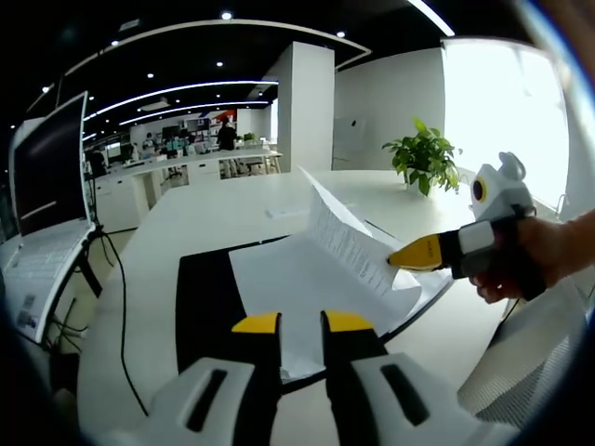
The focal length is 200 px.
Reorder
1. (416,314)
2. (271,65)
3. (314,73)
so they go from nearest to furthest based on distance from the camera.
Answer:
(416,314)
(314,73)
(271,65)

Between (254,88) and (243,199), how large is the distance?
21.540 ft

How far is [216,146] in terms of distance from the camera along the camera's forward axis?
4.242m

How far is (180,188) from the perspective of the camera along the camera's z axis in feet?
2.965

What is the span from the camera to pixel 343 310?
0.254 m

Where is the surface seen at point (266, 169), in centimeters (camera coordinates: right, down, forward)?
(-62.2, -98.7, 351.6)

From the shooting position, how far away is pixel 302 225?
1.704ft

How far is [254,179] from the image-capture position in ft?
3.313

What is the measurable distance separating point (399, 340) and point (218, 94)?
717.4cm

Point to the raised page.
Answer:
(344, 242)

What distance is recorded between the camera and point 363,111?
9.775 feet

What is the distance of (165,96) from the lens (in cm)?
390.2

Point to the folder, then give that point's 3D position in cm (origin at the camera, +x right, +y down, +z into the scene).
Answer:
[200,297], at (-16.1, 12.2, 27.2)

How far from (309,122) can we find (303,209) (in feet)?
8.484

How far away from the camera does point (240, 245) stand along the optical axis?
0.422m

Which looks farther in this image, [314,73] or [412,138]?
[314,73]

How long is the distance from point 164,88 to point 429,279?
18.769 feet

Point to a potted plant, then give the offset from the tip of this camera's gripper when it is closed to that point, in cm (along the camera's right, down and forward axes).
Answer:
[423,163], offset (54.4, -32.3, 59.9)

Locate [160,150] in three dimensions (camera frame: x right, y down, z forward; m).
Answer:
(-4.088, -2.131, 4.385)

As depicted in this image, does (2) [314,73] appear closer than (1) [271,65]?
Yes
